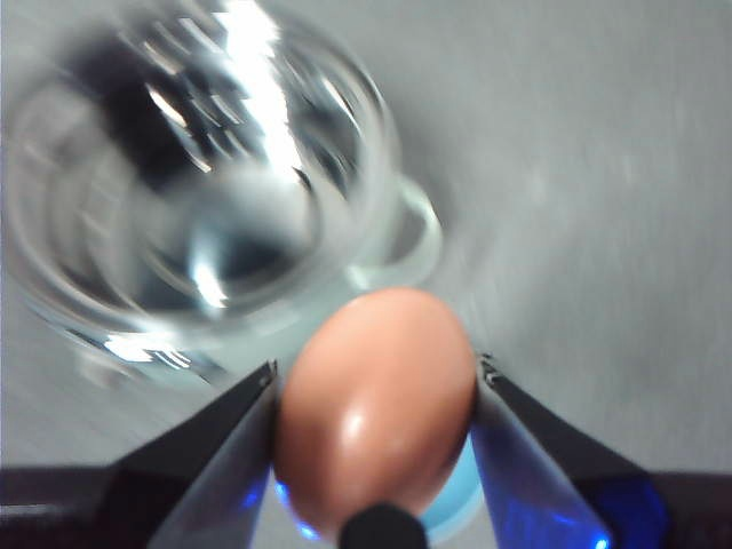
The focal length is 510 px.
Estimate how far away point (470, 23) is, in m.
0.510
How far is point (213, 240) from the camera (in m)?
0.394
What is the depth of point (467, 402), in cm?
11.4
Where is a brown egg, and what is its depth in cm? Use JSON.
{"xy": [380, 394], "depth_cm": 10.2}
